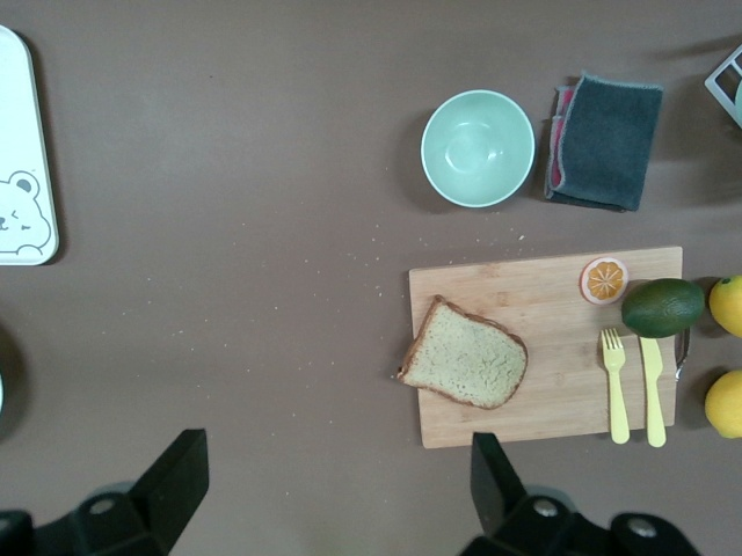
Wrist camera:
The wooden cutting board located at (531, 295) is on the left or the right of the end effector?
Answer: right
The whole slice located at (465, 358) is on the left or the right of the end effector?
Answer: right
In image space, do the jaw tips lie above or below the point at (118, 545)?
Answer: above
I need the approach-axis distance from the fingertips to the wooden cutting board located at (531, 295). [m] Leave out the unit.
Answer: 0.382
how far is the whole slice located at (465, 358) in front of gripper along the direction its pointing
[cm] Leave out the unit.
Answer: 37.1
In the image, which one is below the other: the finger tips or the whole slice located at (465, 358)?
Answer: the finger tips
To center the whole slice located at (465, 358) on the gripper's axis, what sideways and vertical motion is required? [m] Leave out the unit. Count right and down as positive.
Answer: [0.125, 0.079]
